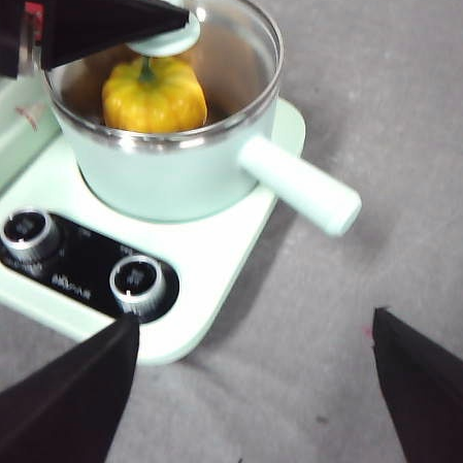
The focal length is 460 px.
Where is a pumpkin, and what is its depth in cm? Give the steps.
Location: (155, 94)
Opposite edges: (101, 94), (203, 94)
Size in the image = 203 - 101 = 102 px
Physical size ≈ 7.6 cm
Distance = focal length · physical size / size in the image = 460 · 7.6 / 102 = 34.3 cm
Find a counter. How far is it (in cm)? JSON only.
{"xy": [454, 175], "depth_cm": 45.0}
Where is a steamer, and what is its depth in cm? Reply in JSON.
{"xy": [174, 164], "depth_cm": 28.4}
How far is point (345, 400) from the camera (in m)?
0.332
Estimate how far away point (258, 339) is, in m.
0.353
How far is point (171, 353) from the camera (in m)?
0.294
